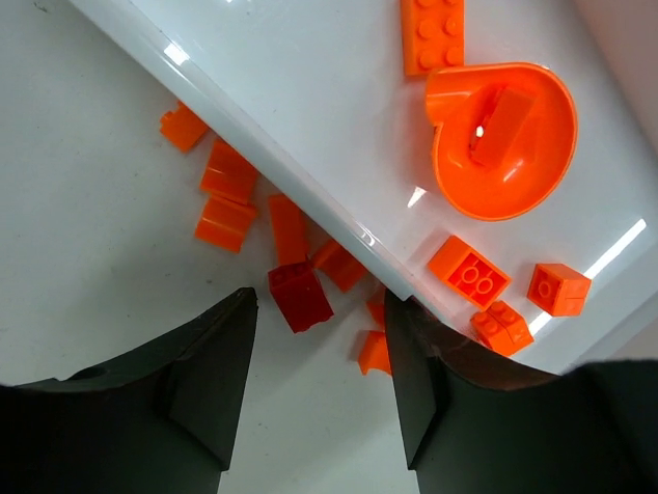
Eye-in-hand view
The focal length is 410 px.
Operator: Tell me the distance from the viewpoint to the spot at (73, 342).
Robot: about 14.5 centimeters
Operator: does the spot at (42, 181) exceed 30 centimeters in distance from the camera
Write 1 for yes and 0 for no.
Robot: 0
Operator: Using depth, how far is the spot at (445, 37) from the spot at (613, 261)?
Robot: about 12.0 centimeters
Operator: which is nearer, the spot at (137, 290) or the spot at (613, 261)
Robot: the spot at (137, 290)
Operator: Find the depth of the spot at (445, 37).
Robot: about 11.7 centimeters
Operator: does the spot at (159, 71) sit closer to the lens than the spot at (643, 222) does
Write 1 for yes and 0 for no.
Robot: 1
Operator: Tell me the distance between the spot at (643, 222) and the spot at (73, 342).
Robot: about 22.6 centimeters
